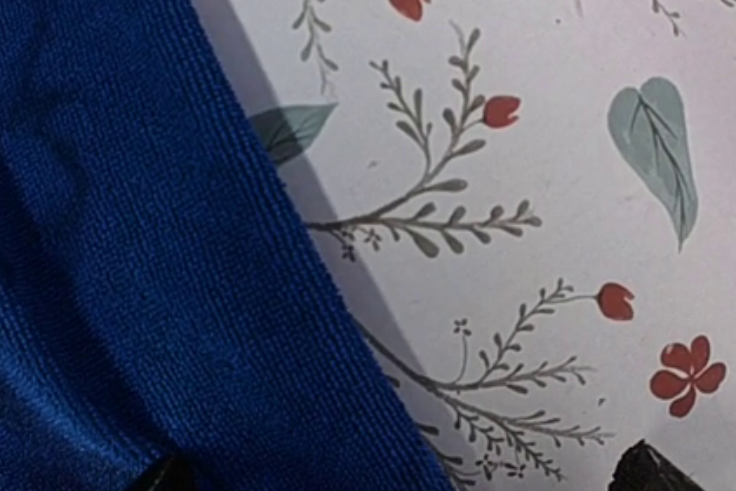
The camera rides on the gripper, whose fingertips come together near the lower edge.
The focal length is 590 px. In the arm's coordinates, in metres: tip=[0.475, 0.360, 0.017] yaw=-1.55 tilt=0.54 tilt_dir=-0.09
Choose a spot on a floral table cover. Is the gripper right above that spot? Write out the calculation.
Floral table cover: pixel (674, 30)
Going straight down, the gripper lands at: (406, 485)
Error right in the picture ≈ 0.058 m
Error up in the picture ≈ 0.083 m
Picture right, in the arm's axes = (cos(yaw), sin(yaw)) = (cos(-1.55), sin(-1.55)) = (0.021, -1.000)
Picture up, in the arm's axes = (-sin(yaw), cos(yaw)) = (1.000, 0.021)
Move = error right × picture right + error up × picture up = 0.058 × (0.021, -1.000) + 0.083 × (1.000, 0.021) = (0.084, -0.056) m
Goal = tip + move = (0.475, 0.360) + (0.084, -0.056) = (0.559, 0.304) m
Length of the move = √(0.084² + (-0.056)²) = 0.101 m
Lined up (within 0.02 m)? 0.101 ≥ 0.02, so no
